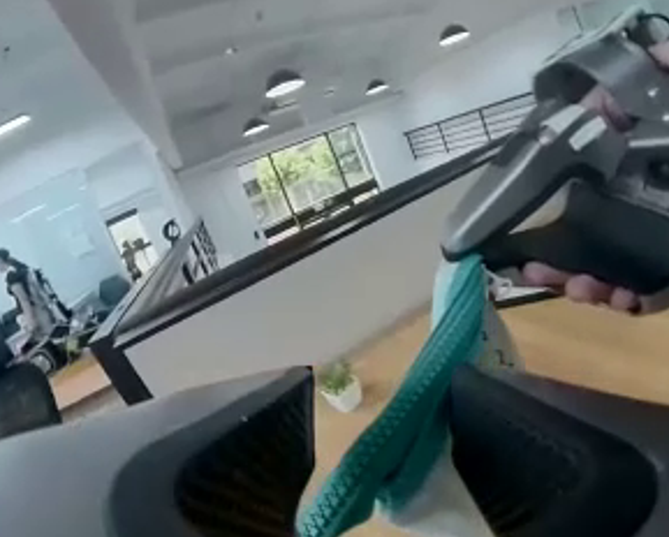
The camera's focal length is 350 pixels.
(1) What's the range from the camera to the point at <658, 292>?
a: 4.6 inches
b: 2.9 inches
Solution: a
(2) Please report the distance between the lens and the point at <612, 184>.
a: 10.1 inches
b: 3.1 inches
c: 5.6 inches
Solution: c
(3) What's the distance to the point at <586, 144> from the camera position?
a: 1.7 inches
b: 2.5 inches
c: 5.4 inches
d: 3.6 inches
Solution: c
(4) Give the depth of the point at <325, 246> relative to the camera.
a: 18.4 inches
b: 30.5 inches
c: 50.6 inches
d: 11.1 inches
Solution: b
